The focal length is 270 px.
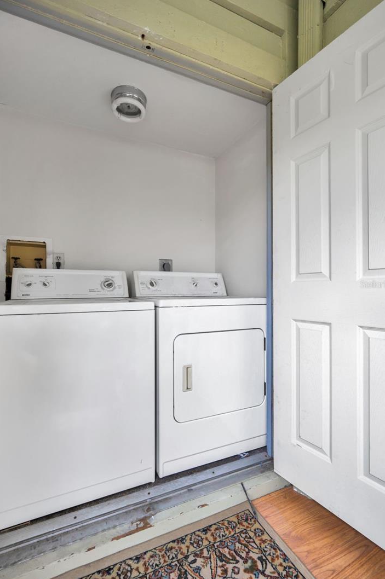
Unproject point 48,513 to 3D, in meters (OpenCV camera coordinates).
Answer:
(-0.59, 0.91, 1.10)

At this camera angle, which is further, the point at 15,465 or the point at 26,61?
the point at 26,61

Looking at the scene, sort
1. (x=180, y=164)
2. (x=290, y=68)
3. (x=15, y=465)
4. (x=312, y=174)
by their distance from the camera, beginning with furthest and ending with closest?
(x=180, y=164) → (x=290, y=68) → (x=312, y=174) → (x=15, y=465)

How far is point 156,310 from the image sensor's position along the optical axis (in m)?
1.34

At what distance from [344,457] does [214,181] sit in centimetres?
215

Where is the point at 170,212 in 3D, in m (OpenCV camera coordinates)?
(-0.19, -0.66, 2.25)

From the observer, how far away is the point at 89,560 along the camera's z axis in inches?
40.2

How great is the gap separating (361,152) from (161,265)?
1.51 m

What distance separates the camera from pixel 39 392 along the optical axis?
107 centimetres

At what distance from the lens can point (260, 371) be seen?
62.7 inches

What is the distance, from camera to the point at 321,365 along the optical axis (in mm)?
1202

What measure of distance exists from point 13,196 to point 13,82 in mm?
642

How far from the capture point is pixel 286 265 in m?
1.36

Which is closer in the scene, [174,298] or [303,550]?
[303,550]

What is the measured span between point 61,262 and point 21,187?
1.80 feet

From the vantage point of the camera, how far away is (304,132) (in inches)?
49.4

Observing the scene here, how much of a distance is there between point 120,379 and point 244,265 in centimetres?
124

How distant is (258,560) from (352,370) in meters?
0.80

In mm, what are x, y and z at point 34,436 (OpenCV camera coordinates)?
(-634, 588, 1064)

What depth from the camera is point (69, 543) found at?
1034mm

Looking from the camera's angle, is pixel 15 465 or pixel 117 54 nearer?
pixel 15 465

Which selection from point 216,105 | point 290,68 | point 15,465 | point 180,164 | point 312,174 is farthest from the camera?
point 180,164

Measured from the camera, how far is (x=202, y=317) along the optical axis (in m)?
1.41
